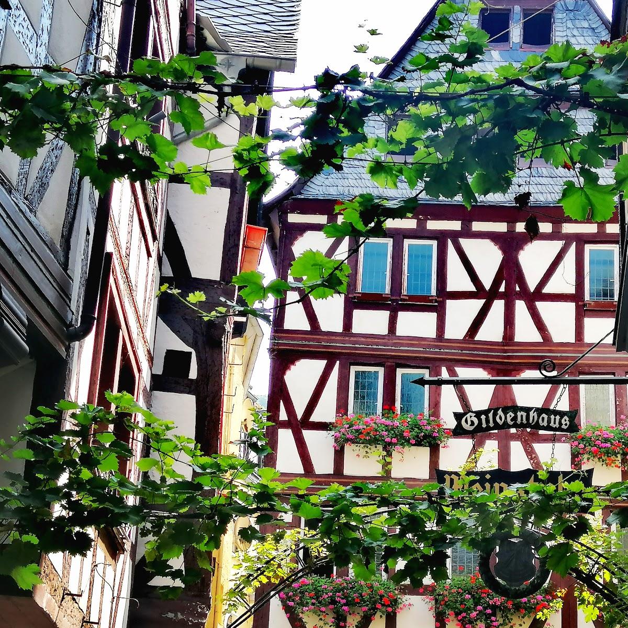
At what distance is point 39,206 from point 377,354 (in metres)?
12.2

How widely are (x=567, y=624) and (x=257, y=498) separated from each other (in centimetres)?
1210

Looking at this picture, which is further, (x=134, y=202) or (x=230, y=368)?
(x=230, y=368)

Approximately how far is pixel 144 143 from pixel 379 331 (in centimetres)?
1325

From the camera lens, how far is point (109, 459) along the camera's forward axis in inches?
174

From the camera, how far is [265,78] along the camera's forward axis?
11188 mm

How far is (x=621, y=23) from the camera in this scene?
26.4 ft

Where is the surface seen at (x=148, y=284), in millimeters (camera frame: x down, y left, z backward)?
(-255, 1452, -9078)

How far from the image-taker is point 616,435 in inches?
624

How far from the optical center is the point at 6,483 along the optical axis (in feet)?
15.3

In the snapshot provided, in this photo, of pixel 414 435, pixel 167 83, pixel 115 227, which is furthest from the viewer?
pixel 414 435

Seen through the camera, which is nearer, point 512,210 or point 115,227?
point 115,227

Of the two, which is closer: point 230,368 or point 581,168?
point 581,168

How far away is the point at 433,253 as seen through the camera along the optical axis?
17.3 m

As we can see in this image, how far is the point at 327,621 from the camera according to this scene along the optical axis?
1534 cm

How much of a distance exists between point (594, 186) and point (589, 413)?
13.7 meters

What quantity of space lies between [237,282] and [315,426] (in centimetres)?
1276

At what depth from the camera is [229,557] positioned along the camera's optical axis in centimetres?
1421

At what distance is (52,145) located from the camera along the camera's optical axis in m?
4.96

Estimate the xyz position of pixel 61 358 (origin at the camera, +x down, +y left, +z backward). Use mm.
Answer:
(215, 1215, -4984)

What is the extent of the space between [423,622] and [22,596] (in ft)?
39.5

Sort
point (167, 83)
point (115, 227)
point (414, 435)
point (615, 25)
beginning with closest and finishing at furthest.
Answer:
point (167, 83) < point (115, 227) < point (615, 25) < point (414, 435)

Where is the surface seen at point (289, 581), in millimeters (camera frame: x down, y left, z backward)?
(2495, 227, -9672)
